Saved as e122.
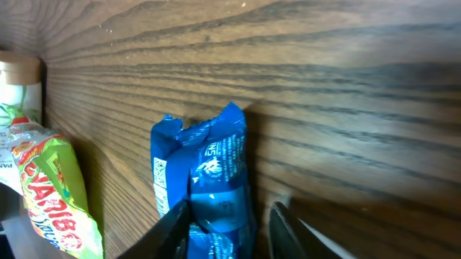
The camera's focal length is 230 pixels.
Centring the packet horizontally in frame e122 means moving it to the right.
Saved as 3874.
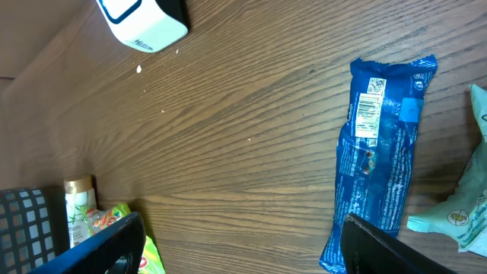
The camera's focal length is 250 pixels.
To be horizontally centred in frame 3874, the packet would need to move left.
